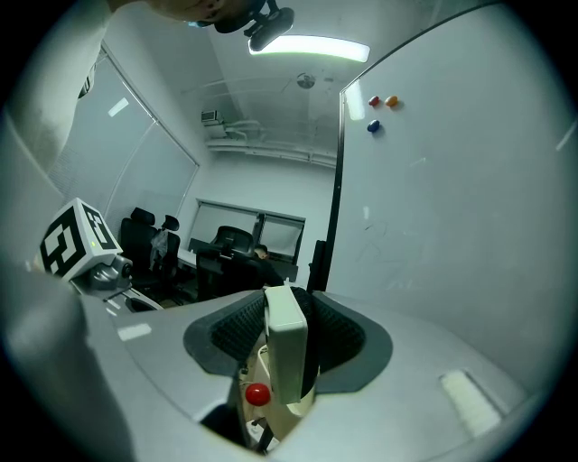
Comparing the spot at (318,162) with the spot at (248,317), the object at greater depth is the spot at (318,162).
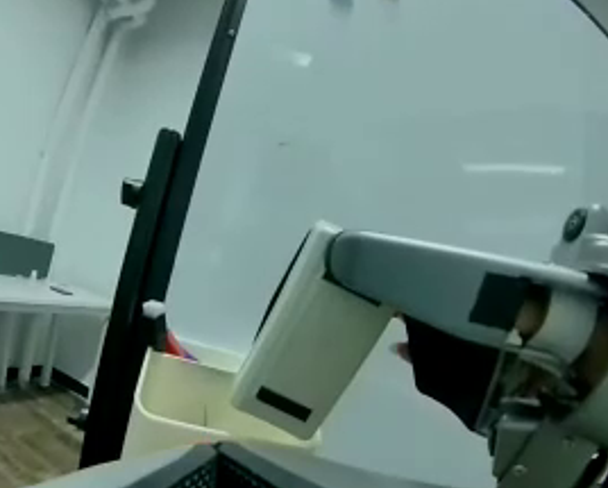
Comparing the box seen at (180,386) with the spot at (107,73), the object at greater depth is the spot at (107,73).
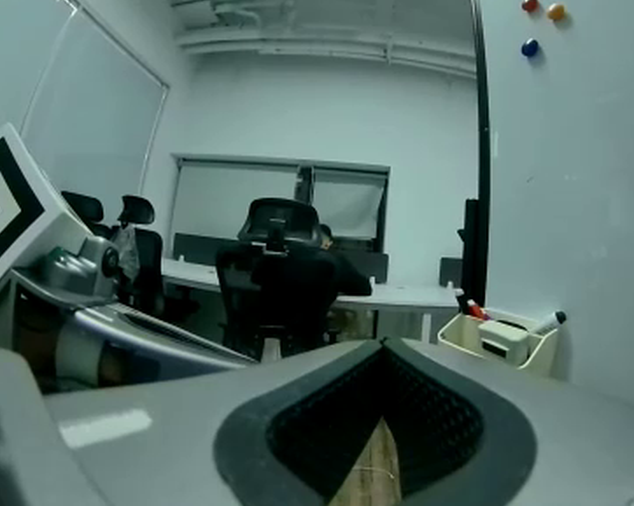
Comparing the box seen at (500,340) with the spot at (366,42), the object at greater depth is the spot at (366,42).
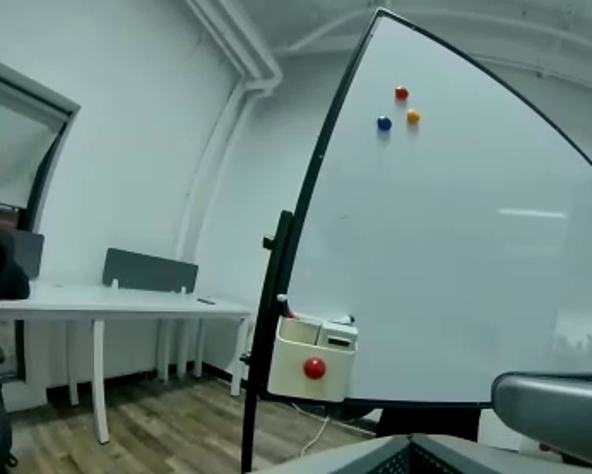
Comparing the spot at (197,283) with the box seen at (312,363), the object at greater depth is the spot at (197,283).
